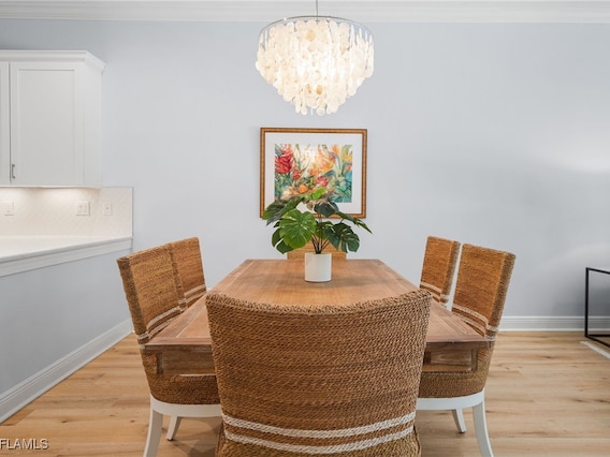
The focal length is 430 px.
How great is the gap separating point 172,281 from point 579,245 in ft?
11.5

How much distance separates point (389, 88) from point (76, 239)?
2809mm

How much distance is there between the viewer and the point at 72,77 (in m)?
3.39

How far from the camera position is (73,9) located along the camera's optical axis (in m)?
3.65

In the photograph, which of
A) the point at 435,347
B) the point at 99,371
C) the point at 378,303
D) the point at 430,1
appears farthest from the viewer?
the point at 430,1

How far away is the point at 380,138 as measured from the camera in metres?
3.71

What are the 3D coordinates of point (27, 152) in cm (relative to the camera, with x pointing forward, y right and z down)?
(339, -213, -58)

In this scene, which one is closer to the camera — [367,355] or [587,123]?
[367,355]

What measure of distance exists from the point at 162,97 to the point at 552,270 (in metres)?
3.70

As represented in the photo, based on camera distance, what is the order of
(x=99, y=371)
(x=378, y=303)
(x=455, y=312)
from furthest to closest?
(x=99, y=371) → (x=455, y=312) → (x=378, y=303)

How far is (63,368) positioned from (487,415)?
8.27 ft

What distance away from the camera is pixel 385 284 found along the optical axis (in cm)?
189

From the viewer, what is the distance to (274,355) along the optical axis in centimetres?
87

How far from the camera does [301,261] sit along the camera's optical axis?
269 centimetres

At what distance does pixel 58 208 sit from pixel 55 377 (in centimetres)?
156

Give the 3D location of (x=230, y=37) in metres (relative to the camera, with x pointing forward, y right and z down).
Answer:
(3.70, -0.63, -1.63)

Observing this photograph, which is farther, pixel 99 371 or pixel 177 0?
pixel 177 0

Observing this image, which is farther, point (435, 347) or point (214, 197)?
point (214, 197)

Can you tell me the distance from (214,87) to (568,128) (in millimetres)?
3083

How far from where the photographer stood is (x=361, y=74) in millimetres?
2248

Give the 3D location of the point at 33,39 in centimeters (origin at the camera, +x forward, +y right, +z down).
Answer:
(371, -228, -160)

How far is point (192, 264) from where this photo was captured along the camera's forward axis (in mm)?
2379

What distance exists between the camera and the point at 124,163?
372cm
